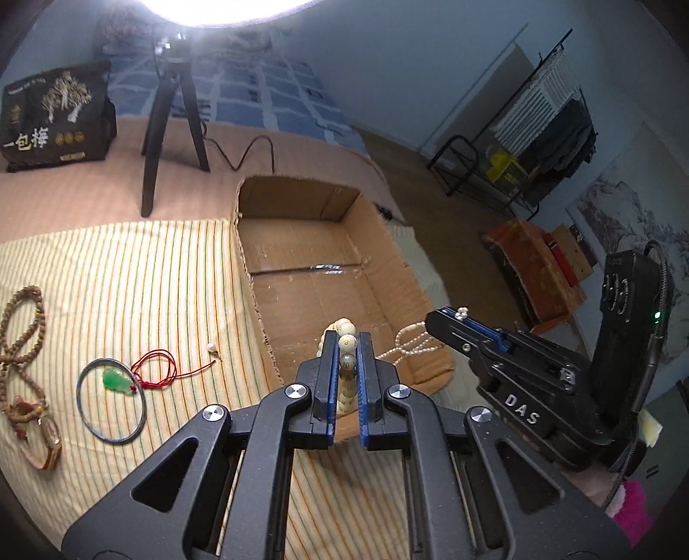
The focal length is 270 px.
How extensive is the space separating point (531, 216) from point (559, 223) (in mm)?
369

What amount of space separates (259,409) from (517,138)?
2.173m

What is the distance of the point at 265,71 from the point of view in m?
0.731

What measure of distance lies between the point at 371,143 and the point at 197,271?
1624 mm

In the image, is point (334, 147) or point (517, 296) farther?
point (517, 296)

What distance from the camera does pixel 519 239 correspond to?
131.9 cm

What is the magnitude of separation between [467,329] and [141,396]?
0.249 meters

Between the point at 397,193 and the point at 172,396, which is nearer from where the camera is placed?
the point at 172,396

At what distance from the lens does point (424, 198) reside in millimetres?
1471

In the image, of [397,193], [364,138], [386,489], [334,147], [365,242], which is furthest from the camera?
[364,138]

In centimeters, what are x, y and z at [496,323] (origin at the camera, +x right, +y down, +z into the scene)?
(73.5, 24.7, 112.3)

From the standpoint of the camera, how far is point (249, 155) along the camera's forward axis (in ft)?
1.256

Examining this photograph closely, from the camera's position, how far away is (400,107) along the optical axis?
1.578 metres

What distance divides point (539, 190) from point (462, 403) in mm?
2396

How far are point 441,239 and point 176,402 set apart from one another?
1.309 metres

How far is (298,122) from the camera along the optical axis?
56.4 centimetres

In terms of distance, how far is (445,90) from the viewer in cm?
148.5

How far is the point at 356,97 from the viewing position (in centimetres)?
145.1

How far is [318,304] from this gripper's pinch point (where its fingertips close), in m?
0.156

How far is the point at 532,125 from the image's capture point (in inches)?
53.62

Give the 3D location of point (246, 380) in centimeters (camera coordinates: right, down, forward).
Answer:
(-8.6, 9.4, 20.6)

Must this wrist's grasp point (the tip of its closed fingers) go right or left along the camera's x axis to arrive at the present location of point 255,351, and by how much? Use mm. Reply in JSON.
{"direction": "left", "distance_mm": 81}

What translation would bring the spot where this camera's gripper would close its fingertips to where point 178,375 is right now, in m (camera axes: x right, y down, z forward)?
(-0.137, 0.050, 0.045)

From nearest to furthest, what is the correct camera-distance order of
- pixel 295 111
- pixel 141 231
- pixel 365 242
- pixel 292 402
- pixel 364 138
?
1. pixel 292 402
2. pixel 141 231
3. pixel 365 242
4. pixel 295 111
5. pixel 364 138

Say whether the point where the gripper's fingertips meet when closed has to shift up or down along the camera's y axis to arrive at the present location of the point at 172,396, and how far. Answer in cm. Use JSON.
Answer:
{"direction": "down", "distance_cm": 6.6}

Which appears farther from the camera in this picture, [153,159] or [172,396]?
[153,159]

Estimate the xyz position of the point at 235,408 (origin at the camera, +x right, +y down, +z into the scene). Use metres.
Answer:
(-0.091, 0.113, 0.187)
